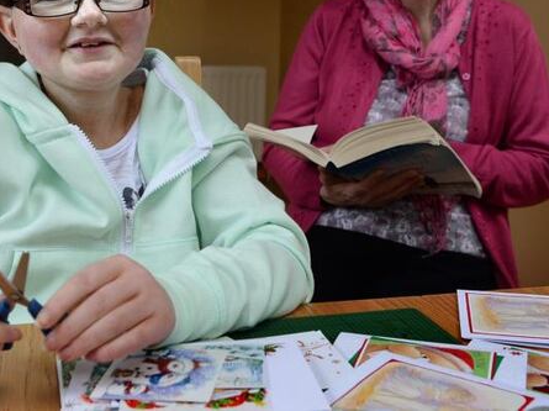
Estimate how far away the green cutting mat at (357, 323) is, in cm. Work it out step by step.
Opposite edges: (228, 334), (451, 334)
Real size ~ 23.8 cm
Size in the image = 451 - 228 = 223 px
Focal length ~ 850 px
Depth = focal length * real size / size in the image = 850 * 23.8 / 223 = 90.7 cm
